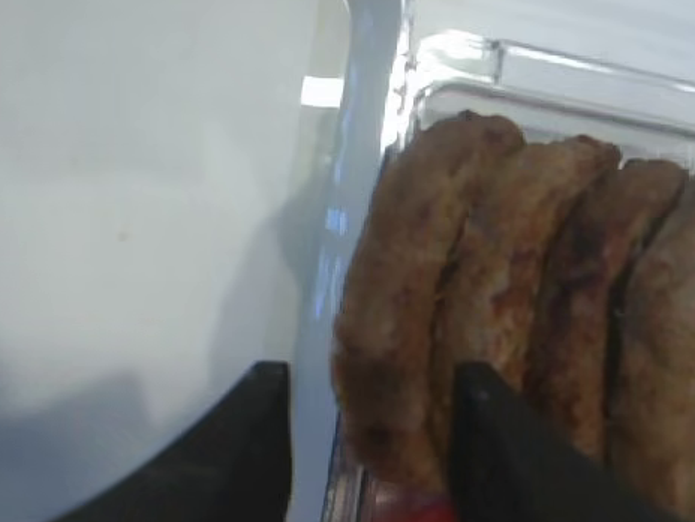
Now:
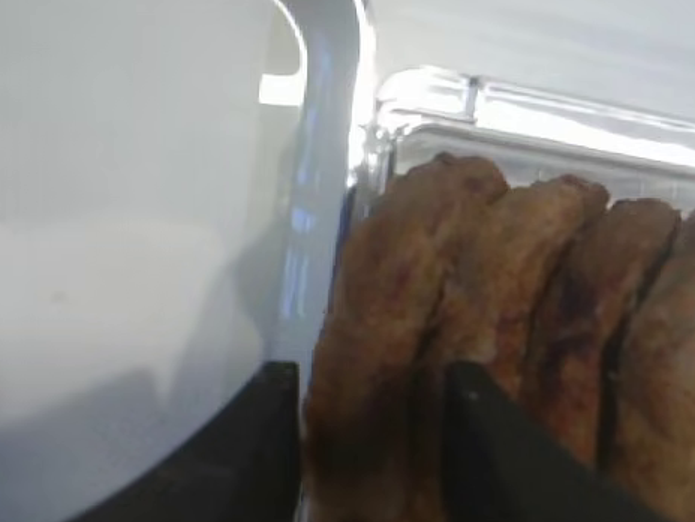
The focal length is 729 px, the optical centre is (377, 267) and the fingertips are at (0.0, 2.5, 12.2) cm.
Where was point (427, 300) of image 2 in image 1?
[448, 237]
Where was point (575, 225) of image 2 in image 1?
[588, 179]
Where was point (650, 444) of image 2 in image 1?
[652, 374]
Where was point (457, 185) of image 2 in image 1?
[477, 136]
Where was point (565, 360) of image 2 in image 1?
[574, 298]
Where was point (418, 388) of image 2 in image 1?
[438, 317]
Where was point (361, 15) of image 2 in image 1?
out of view
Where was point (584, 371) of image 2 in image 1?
[592, 307]
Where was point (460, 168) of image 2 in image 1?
[481, 123]
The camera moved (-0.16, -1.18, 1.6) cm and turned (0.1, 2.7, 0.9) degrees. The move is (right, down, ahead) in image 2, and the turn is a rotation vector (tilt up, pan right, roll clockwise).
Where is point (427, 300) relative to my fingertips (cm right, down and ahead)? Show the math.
Same point in image 1: (448, 237)
Lens distortion: small
Without the rotation = (448, 237) rotated by (-0.1, -2.7, -0.9) degrees = (413, 238)
Disparity in y = 238 − 300 = -62 px
Pixels from centre = 238 − 267 = -29 px
Depth = (focal length × move down − pixels from centre × move ahead) ÷ disparity = (729 × (-1.18) − (-29) × 1.6) ÷ (-62) = (-860.22 − (-46.4)) ÷ (-62) = -813.82 ÷ (-62) = 13.1 cm
Right of the camera = (x − centre x) × depth ÷ focal length = (427 − 377) × 13.1 ÷ 729 = 0.9 cm
Down from the camera = (y − centre y) × depth ÷ focal length = (300 − 267) × 13.1 ÷ 729 = 0.6 cm
Offset = (right, down, depth) − fingertips = (0.9, 0.6, 13.1) − (0.0, 2.5, 12.2) = (0.9, -1.9, 0.9) cm
Between the fingers? maybe
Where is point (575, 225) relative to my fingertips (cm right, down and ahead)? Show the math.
Same point in image 1: (588, 179)
Lens distortion: small
Without the rotation = (588, 179) rotated by (-0.1, -2.7, -0.9) degrees = (550, 178)
Disparity in y = 178 − 225 = -47 px
Pixels from centre = 178 − 267 = -89 px
Depth = (focal length × move down − pixels from centre × move ahead) ÷ disparity = (729 × (-1.18) − (-89) × 1.6) ÷ (-47) = (-860.22 − (-142.4)) ÷ (-47) = -717.82 ÷ (-47) = 15.3 cm
Right of the camera = (x − centre x) × depth ÷ focal length = (575 − 377) × 15.3 ÷ 729 = 4.2 cm
Down from the camera = (y − centre y) × depth ÷ focal length = (225 − 267) × 15.3 ÷ 729 = -0.9 cm
Offset = (right, down, depth) − fingertips = (4.2, -0.9, 15.3) − (0.0, 2.5, 12.2) = (4.2, -3.4, 3.1) cm
Between the fingers? no
